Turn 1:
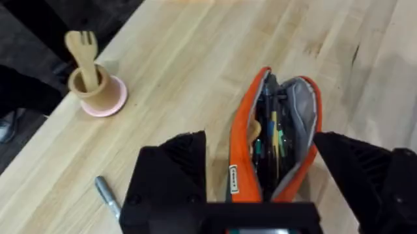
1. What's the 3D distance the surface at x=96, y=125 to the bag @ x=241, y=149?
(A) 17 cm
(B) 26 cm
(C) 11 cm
(B)
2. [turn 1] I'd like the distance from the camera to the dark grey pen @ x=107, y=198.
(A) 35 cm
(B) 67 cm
(A)
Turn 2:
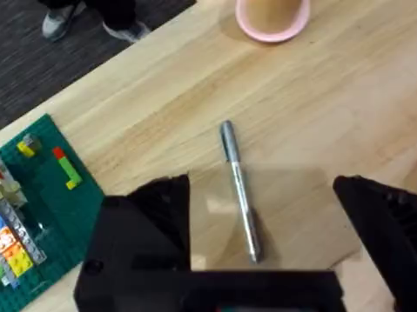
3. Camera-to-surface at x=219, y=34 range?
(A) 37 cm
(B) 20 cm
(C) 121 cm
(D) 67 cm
(A)
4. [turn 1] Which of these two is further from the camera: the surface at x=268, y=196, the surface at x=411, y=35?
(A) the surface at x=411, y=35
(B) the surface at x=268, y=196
(A)
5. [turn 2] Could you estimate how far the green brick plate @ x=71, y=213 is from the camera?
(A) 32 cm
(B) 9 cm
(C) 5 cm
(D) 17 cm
(A)
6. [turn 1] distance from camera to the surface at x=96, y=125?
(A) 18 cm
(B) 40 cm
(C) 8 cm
(B)
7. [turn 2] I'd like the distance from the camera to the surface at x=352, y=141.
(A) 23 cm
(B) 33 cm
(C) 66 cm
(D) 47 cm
(B)
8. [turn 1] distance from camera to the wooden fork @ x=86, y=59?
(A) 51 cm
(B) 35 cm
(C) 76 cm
(B)
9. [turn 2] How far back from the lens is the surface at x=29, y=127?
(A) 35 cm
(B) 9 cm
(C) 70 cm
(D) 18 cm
(A)
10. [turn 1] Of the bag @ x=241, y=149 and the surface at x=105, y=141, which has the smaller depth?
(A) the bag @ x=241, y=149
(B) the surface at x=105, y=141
(A)
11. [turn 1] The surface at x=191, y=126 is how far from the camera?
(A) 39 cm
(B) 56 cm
(A)
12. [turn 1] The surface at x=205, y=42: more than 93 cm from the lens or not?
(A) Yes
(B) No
(B)
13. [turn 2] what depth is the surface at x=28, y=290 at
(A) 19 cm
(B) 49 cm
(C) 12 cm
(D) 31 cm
(D)
